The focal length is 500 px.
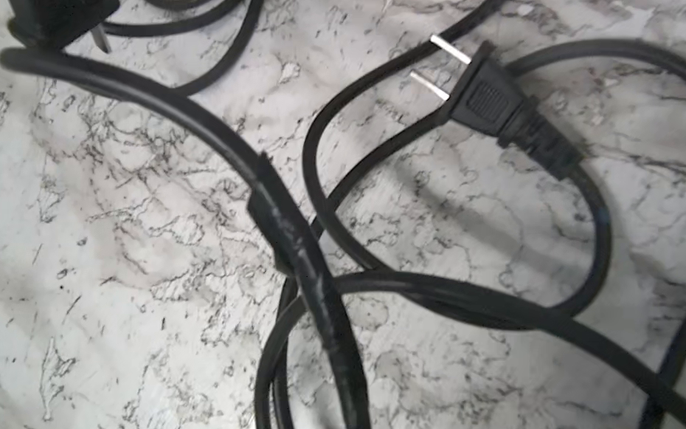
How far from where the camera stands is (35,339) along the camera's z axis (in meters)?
0.24

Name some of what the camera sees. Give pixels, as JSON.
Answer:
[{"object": "black cord", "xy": [291, 238]}]

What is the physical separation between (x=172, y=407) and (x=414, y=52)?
0.520 feet

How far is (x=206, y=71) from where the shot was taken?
22.6 centimetres

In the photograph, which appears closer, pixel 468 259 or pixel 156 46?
pixel 468 259

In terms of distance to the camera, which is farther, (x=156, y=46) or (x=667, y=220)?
(x=156, y=46)

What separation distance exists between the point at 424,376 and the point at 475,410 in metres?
0.02

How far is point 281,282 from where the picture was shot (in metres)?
0.19

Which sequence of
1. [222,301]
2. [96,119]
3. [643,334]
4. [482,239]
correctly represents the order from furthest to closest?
[96,119] → [222,301] → [482,239] → [643,334]

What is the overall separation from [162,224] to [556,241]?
0.16 meters

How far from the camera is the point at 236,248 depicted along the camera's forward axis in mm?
203

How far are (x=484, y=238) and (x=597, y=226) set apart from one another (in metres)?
0.04

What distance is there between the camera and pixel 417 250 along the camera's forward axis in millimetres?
173

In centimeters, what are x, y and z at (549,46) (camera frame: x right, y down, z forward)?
(6.9, -5.2, 15.8)

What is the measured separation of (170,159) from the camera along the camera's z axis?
0.23 m

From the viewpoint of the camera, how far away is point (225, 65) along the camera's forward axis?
219 millimetres

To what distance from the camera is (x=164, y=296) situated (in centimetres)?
21.3

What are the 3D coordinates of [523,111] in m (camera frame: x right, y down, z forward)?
(0.055, -0.030, 0.146)
